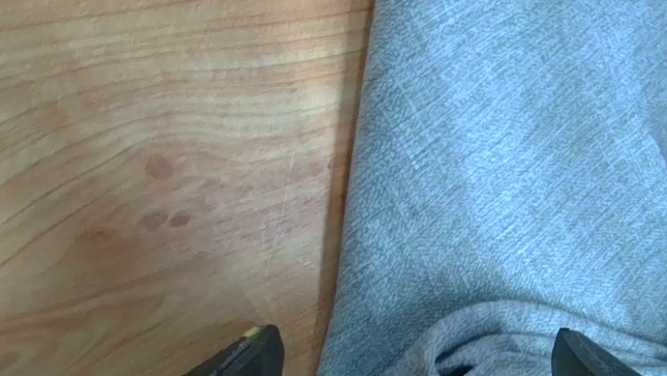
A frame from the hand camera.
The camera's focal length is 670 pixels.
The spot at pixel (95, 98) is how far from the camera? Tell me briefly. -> I'd estimate 0.141 m.
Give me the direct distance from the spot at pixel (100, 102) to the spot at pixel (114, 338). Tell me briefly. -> ~0.047 m
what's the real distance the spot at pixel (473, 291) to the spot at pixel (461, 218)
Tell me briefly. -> Straight line: 0.019 m.
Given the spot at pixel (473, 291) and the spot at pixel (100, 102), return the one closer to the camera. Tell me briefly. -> The spot at pixel (100, 102) sits closer.
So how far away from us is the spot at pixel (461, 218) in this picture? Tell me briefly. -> The spot at pixel (461, 218) sits about 0.168 m away.
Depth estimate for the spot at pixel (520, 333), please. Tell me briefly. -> It's 0.169 m away.
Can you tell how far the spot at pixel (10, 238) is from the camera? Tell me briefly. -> 0.135 m or so.
